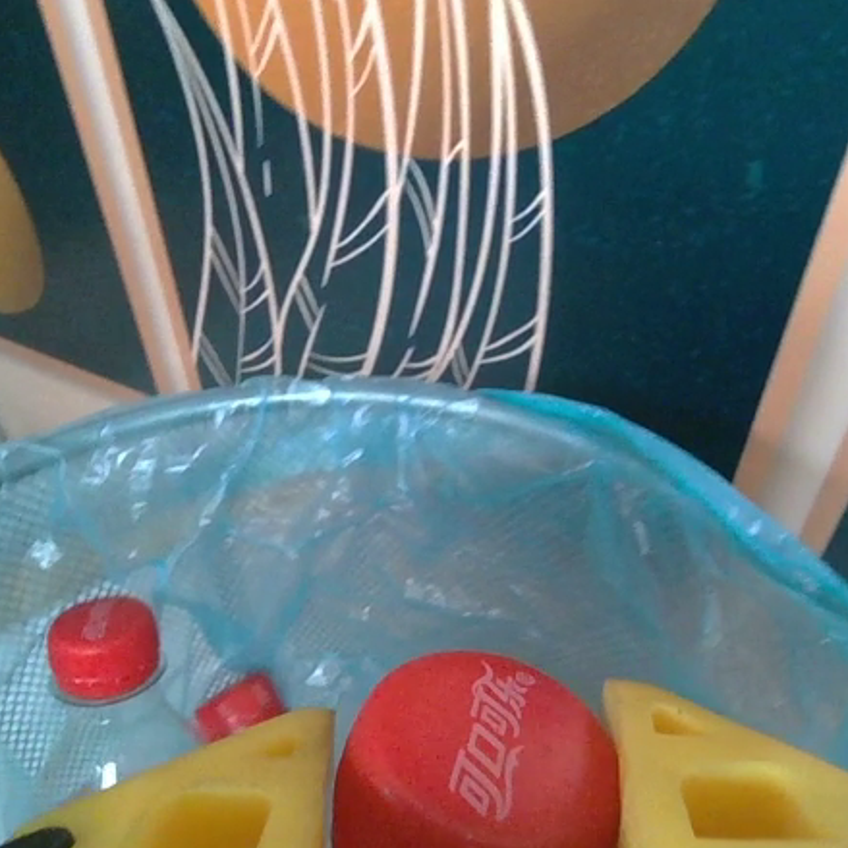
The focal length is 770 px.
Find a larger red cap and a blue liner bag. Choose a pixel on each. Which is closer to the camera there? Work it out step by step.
Larger red cap: pixel (105, 640), depth: about 21.9 cm
Blue liner bag: pixel (319, 534), depth: about 24.7 cm
Comparison: 21.9 < 24.7
Answer: larger red cap
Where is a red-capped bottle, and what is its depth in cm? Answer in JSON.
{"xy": [122, 731], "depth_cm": 24.1}
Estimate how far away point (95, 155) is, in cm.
38.9
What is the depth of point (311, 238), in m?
0.35
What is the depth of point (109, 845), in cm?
6.1
